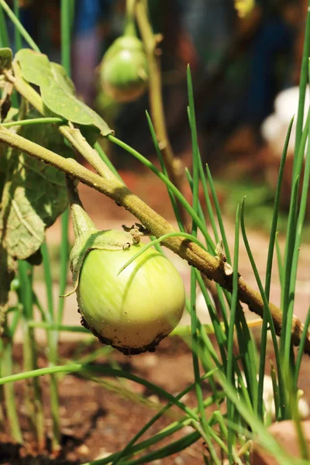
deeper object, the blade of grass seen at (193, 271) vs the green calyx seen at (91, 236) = blade of grass
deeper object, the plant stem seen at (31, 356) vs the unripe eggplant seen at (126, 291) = plant stem
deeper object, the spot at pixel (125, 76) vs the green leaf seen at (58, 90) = spot at pixel (125, 76)
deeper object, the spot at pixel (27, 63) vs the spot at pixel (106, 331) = spot at pixel (27, 63)
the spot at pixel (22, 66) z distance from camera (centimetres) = 47.0
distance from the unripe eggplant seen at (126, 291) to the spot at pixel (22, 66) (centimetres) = 15.4
